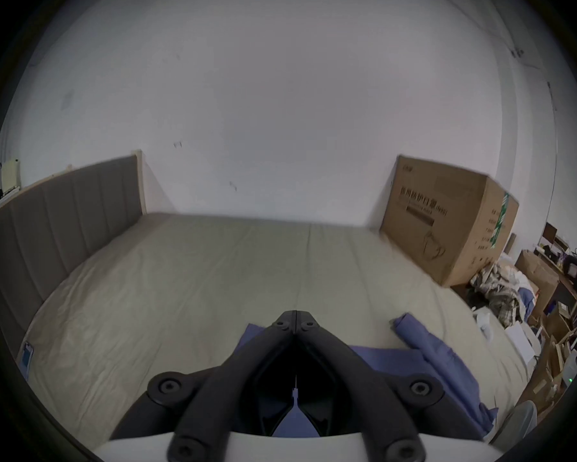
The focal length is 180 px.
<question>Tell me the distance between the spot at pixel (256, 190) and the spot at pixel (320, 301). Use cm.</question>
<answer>Around 68.2 cm, point to point.</answer>
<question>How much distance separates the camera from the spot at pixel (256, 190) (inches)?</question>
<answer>It's 37.5 in away.</answer>
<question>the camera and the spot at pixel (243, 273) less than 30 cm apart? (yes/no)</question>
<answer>No.</answer>
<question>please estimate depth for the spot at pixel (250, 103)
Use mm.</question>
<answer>Close to 756 mm.</answer>
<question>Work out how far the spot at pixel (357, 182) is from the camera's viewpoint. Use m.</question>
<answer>That's 0.966 m.</answer>
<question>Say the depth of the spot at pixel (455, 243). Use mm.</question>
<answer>I'd estimate 520 mm.</answer>
